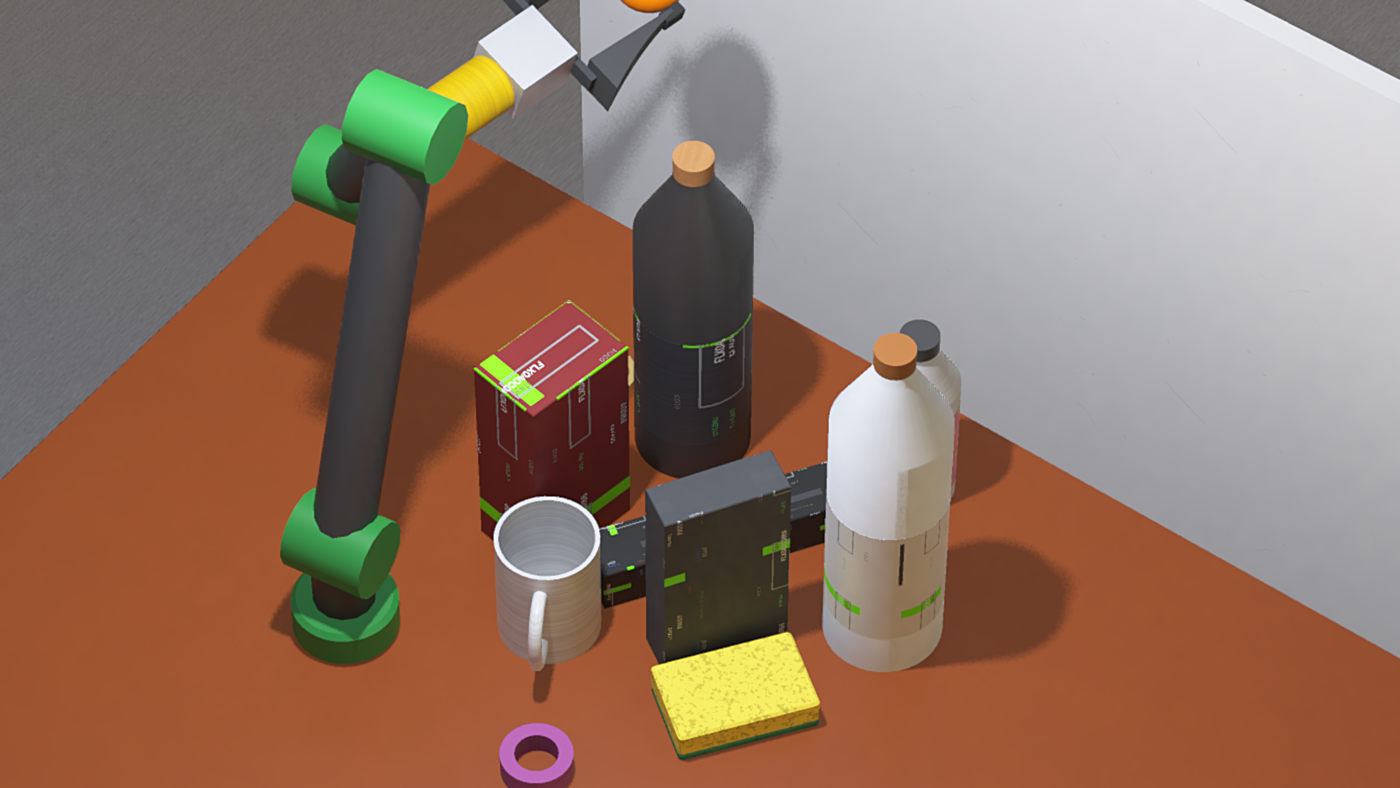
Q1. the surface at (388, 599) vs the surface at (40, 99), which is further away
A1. surface at (40, 99)

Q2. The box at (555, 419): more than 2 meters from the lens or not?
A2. Yes

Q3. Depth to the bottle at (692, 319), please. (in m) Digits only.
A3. 3.91

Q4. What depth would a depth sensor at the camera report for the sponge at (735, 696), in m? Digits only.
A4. 3.89

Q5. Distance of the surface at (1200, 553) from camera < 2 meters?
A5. No

